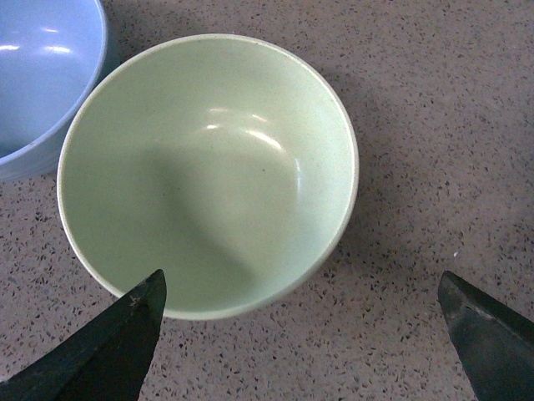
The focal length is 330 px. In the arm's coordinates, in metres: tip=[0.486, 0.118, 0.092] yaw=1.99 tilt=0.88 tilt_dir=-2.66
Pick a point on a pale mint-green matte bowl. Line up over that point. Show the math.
Pale mint-green matte bowl: pixel (209, 163)
Where the gripper would land: (292, 289)
Offset right in the picture ≈ -0.050 m
Offset up in the picture ≈ 0.080 m
Picture right, in the arm's axes = (cos(yaw), sin(yaw)) = (cos(1.99), sin(1.99)) = (-0.407, 0.913)
Picture up, in the arm's axes = (-sin(yaw), cos(yaw)) = (-0.913, -0.407)
Move = offset right × picture right + offset up × picture up = -0.050 × (-0.407, 0.913) + 0.080 × (-0.913, -0.407) = (-0.053, -0.078) m
New position = tip + move = (0.486, 0.118) + (-0.053, -0.078) = (0.433, 0.040) m
Length of the move = √((-0.053)² + (-0.078)²) = 0.094 m
Lined up already (within 0.02 m)? 0.094 ≥ 0.02, so no
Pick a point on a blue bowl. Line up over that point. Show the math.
Blue bowl: pixel (58, 46)
Where the gripper would land: (292, 289)
Offset right in the picture ≈ -0.158 m
Offset up in the picture ≈ 0.164 m
Picture right, in the arm's axes = (cos(yaw), sin(yaw)) = (cos(1.99), sin(1.99)) = (-0.407, 0.913)
Picture up, in the arm's axes = (-sin(yaw), cos(yaw)) = (-0.913, -0.407)
Move = offset right × picture right + offset up × picture up = -0.158 × (-0.407, 0.913) + 0.164 × (-0.913, -0.407) = (-0.085, -0.211) m
New position = tip + move = (0.486, 0.118) + (-0.085, -0.211) = (0.401, -0.093) m
Length of the move = √((-0.085)² + (-0.211)²) = 0.227 m
Lined up already (within 0.02 m)? 0.227 ≥ 0.02, so no
